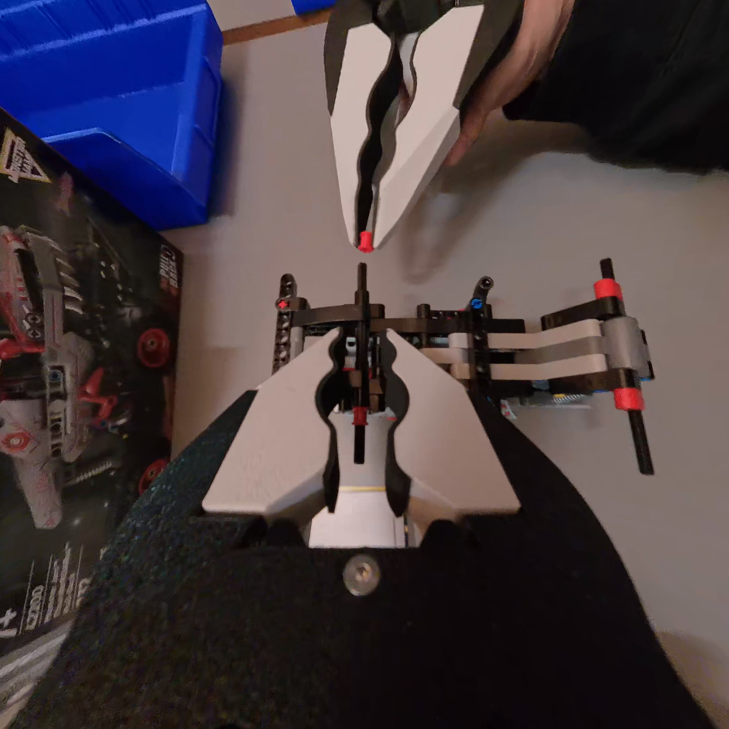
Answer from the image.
Operator: depth from camera for the surface at (56, 497)
Give it in cm. Answer in a sentence.
Robot: The z-distance from the camera to the surface at (56, 497) is 16.1 cm.
Operator: is the surface at (297, 433) nearer to camera compared to the surface at (666, 228)
Robot: Yep.
Operator: Distance of the surface at (140, 257) from the lens in cm? Answer in a sentence.
Robot: The estimated depth of the surface at (140, 257) from the camera is 23.3 cm.
